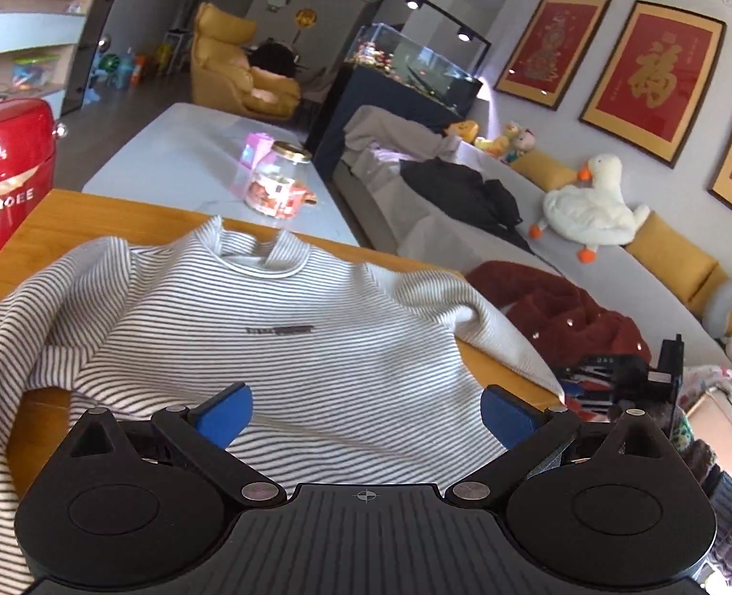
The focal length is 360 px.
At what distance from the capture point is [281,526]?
0.167 ft

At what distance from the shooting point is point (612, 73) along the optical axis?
137.5 cm

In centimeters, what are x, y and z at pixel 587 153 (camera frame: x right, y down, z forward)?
(120.8, -79.0, 157.4)

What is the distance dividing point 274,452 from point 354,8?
6.089 m

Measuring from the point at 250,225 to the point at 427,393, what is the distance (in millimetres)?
264

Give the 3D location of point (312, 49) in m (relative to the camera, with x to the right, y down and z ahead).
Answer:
(-0.826, -3.870, 4.605)

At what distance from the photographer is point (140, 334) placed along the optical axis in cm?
18.2

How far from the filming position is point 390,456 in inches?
7.84

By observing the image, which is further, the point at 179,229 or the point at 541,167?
the point at 541,167

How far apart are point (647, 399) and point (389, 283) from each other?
0.327 m

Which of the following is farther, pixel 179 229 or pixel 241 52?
pixel 241 52

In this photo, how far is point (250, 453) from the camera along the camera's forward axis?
0.168 metres

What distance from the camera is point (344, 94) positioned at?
2.087 metres

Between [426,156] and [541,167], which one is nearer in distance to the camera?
[541,167]

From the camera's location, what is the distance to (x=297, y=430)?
19.1 centimetres

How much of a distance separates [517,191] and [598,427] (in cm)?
189.4

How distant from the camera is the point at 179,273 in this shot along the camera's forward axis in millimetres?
223

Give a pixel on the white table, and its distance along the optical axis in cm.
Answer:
(173,156), 74.5 cm

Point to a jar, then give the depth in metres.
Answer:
(275, 185), 0.655 metres
